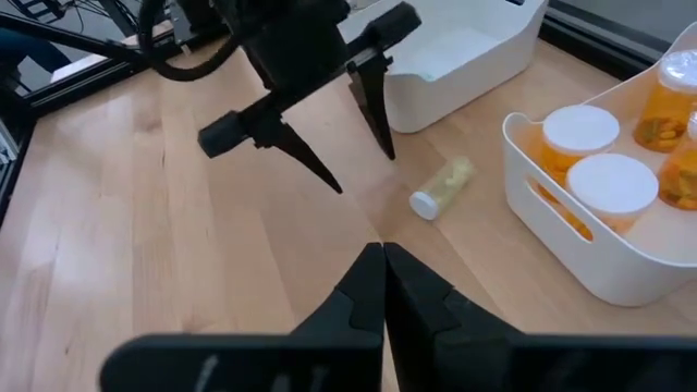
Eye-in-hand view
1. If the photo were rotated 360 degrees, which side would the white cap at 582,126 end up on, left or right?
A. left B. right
B. right
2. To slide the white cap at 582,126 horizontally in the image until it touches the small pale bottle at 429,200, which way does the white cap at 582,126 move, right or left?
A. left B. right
A. left
